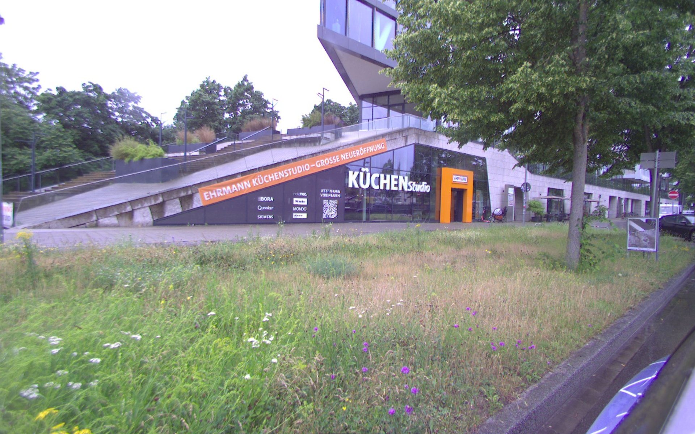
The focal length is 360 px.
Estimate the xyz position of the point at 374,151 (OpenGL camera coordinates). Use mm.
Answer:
(1932, 3659, -22309)

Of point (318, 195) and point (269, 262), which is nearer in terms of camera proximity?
point (269, 262)

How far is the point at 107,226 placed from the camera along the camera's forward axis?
14071mm

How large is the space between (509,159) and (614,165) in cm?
1794

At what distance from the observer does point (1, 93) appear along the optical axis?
6502 millimetres

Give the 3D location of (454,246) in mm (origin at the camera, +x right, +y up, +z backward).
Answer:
(3111, -906, -10010)

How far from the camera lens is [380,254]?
27.2 feet

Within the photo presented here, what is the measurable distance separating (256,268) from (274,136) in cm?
2290

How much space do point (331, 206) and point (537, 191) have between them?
28.3 metres

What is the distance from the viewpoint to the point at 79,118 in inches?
1322

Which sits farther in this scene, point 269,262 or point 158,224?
point 158,224

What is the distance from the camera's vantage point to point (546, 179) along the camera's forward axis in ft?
132

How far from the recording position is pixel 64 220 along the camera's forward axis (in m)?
13.2

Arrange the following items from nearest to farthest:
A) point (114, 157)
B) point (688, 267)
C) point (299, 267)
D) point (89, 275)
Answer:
point (89, 275), point (299, 267), point (688, 267), point (114, 157)

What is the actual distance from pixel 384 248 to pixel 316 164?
11259 mm

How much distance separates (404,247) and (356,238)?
54.7 inches

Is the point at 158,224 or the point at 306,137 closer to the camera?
the point at 158,224

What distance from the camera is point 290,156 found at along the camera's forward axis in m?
19.2

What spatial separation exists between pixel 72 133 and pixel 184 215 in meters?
26.9

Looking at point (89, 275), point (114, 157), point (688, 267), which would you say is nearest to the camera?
point (89, 275)

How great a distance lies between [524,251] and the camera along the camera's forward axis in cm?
988

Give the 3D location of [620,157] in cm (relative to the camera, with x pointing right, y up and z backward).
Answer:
(1277, 244, -1651)

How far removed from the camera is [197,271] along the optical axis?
221 inches
